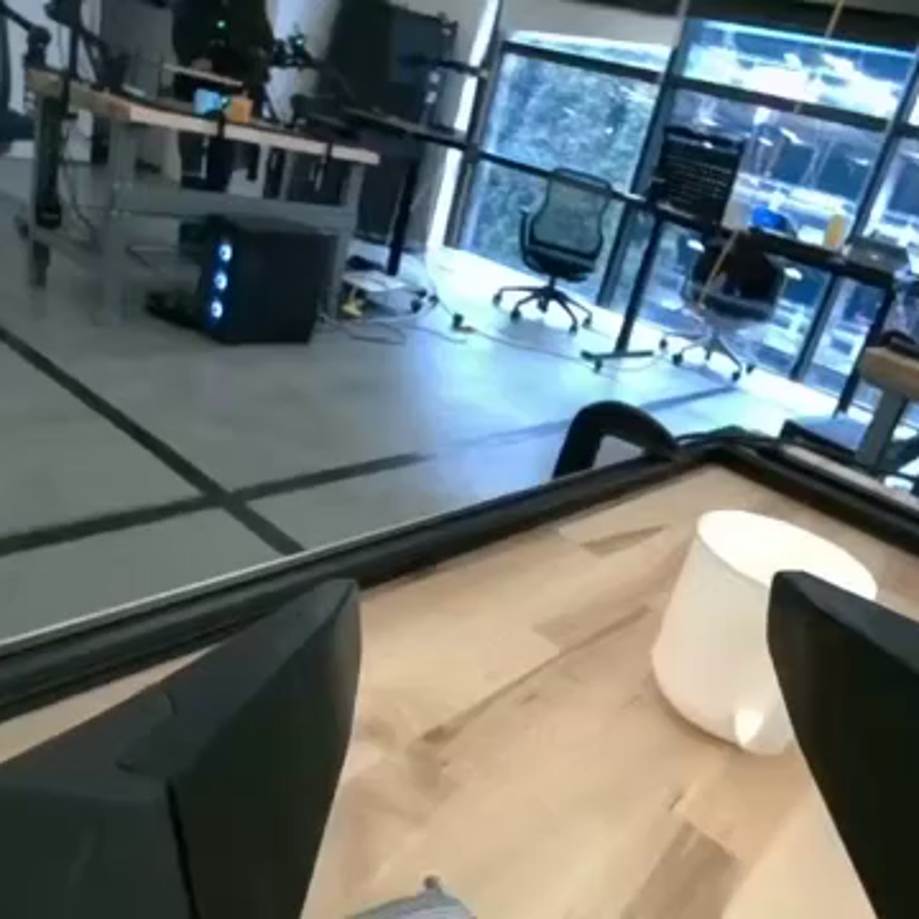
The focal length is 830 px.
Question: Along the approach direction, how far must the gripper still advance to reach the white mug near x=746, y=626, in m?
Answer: Approx. 0.22 m.

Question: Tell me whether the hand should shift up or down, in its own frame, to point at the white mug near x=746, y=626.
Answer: Down.

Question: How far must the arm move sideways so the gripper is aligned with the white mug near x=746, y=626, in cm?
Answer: Right by 10 cm.

